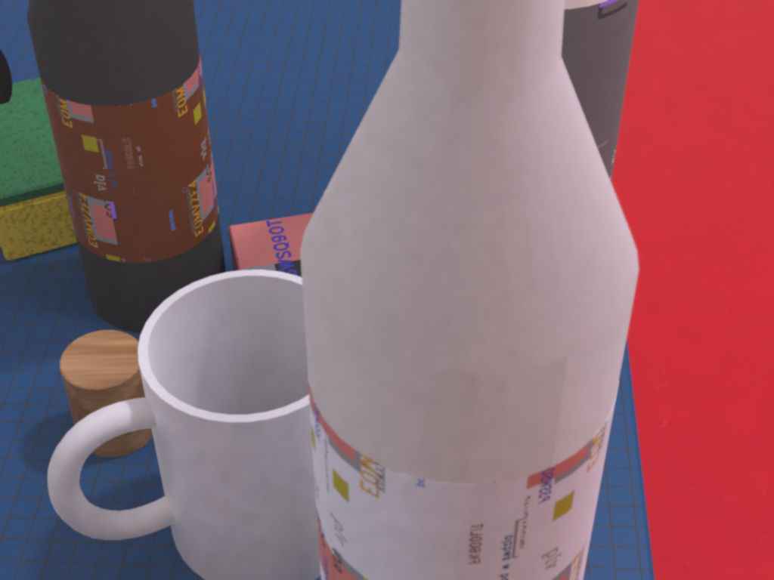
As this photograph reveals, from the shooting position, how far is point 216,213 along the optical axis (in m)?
0.517

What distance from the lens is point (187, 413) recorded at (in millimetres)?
373

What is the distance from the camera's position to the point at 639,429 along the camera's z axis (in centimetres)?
165.7

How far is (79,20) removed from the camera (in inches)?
16.88

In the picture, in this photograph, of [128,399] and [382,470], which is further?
[128,399]

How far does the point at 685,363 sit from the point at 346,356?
1543mm

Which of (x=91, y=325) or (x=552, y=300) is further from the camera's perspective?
(x=91, y=325)

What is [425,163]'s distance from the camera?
0.791ft

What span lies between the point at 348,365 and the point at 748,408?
150.7 centimetres

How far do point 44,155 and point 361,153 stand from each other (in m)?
0.337

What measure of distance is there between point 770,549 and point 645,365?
0.327 meters

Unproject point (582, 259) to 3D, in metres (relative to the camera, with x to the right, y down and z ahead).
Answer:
(0.040, -0.006, 0.253)

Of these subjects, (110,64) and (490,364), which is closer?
(490,364)

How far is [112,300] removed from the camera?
1.697ft

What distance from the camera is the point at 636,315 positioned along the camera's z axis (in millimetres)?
1818

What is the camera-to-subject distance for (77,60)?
43.6cm

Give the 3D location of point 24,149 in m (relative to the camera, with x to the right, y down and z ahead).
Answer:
(-0.163, -0.063, 0.560)
